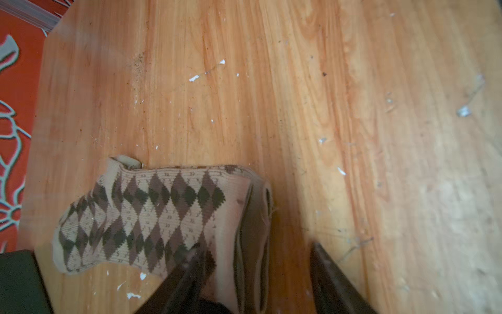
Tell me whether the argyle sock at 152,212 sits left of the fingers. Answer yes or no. yes
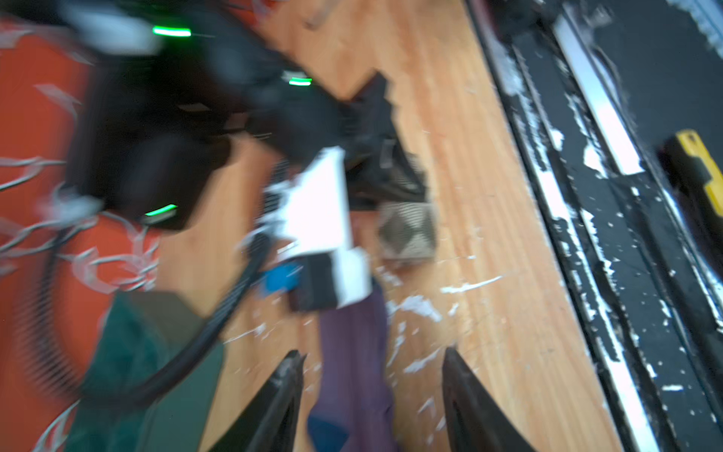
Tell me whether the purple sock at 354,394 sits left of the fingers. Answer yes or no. yes
